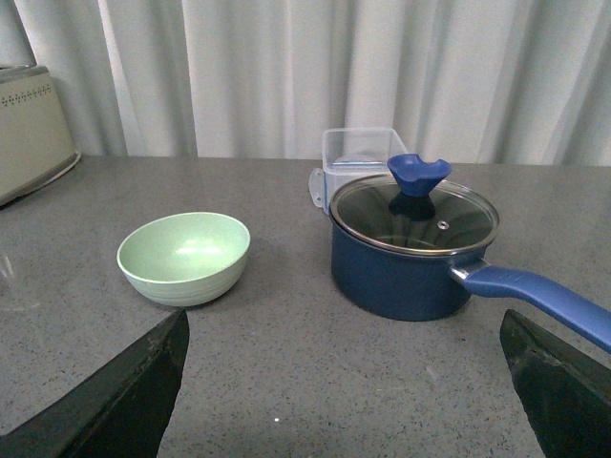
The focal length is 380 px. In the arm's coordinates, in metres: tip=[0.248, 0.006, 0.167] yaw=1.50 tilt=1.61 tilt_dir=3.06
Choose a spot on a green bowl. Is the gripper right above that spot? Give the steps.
Green bowl: at (185, 259)
Going straight down, the gripper lands: below the picture
Error right in the picture ≈ -0.154 m
Error up in the picture ≈ 0.308 m
Picture right, in the arm's axes = (cos(yaw), sin(yaw)) = (cos(1.50), sin(1.50)) = (0.071, 0.997)
Picture up, in the arm's axes = (-sin(yaw), cos(yaw)) = (-0.997, 0.071)
Move = error right × picture right + error up × picture up = -0.154 × (0.071, 0.997) + 0.308 × (-0.997, 0.071) = (-0.318, -0.132) m
Goal = tip + move = (0.248, 0.006) + (-0.318, -0.132) = (-0.070, -0.126) m
Length of the move = √((-0.318)² + (-0.132)²) = 0.344 m
Lined up (within 0.02 m)? 0.344 ≥ 0.02, so no
